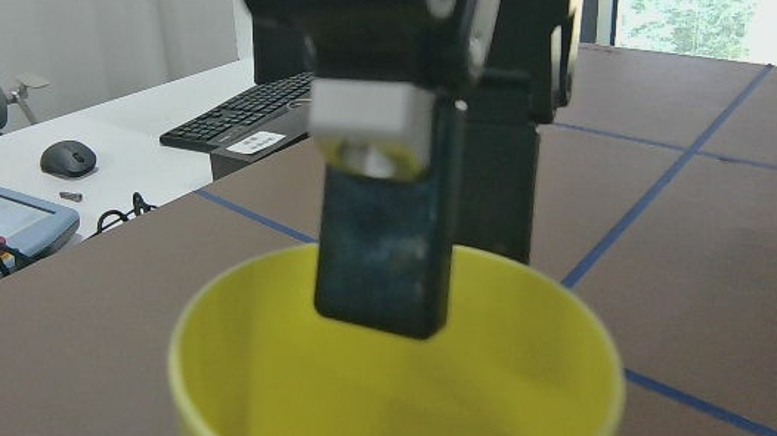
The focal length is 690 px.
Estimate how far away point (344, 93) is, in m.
0.112
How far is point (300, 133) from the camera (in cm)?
100.3
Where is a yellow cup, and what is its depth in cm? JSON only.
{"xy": [285, 389], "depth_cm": 13.8}
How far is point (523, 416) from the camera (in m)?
0.131
